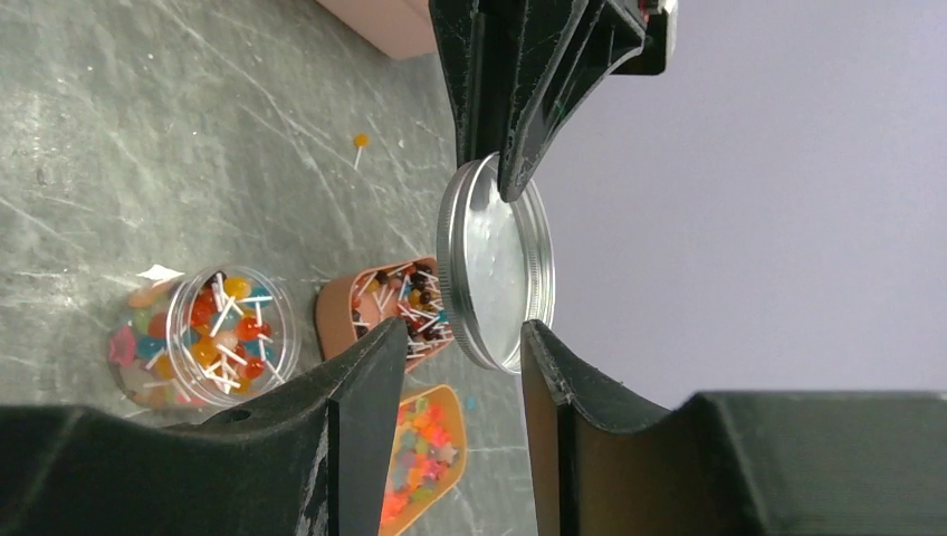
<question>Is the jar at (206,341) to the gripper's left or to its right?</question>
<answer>left</answer>
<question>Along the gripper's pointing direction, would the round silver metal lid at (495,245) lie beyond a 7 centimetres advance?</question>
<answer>no</answer>
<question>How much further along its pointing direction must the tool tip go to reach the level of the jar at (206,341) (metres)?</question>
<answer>0.059 metres</answer>
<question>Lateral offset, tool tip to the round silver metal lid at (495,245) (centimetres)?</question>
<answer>right: 1.1 centimetres</answer>
